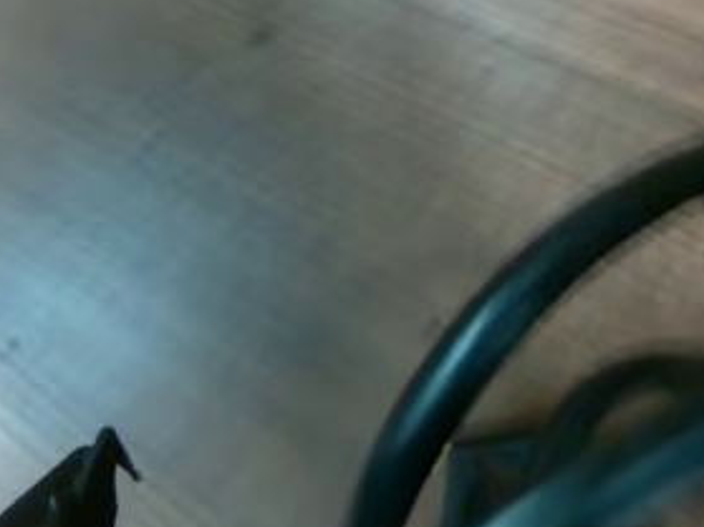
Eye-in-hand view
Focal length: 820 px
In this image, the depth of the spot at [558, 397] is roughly 15.4 centimeters.
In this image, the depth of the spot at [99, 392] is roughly 19.6 centimeters.
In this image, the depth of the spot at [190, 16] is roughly 16.9 centimeters.
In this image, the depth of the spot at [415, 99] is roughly 15.4 centimeters.
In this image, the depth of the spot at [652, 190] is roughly 13.8 centimeters.
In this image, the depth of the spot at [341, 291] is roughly 16.7 centimeters.
